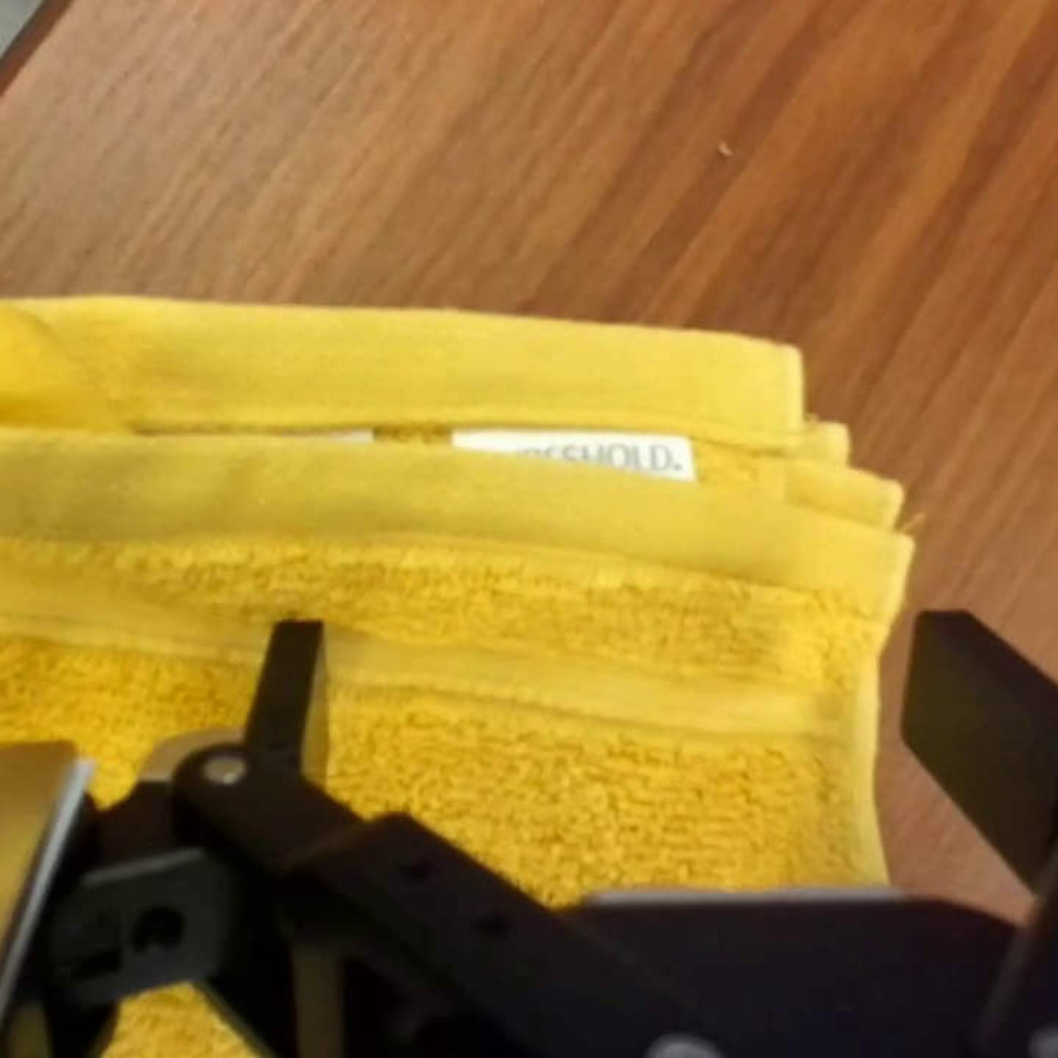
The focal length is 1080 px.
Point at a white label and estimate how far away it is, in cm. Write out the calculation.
Position in the image: (647, 453)
Opposite edges: (453, 435), (692, 459)
Apparent span = √((692 - 453)² + (459 - 435)²) = 240 px
Physical span ≈ 3.9 cm
Distance from the camera = focal length · physical span / apparent span = 1080 · 3.9 / 240 = 17.6 cm
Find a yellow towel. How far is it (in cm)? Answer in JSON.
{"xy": [53, 523], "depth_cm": 15.8}
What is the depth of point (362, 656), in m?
0.163
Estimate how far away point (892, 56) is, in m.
0.206
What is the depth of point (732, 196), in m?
0.200
